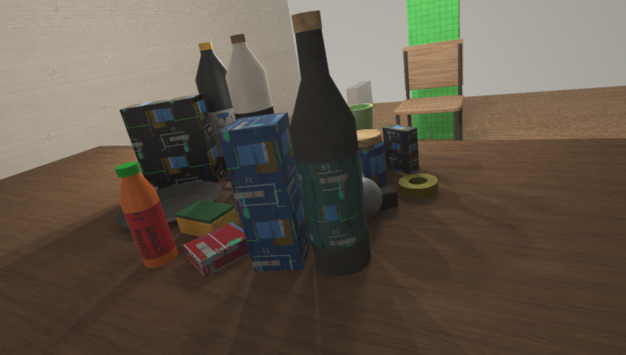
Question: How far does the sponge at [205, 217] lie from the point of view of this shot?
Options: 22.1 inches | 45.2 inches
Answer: 22.1 inches

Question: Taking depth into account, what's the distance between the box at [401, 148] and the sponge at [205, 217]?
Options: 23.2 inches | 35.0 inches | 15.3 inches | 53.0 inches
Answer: 15.3 inches

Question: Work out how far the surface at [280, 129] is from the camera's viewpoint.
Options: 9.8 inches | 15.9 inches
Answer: 15.9 inches

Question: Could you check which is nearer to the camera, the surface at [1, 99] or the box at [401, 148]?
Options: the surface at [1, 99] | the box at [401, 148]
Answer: the box at [401, 148]

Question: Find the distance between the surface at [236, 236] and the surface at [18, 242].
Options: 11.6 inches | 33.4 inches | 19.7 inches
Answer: 19.7 inches

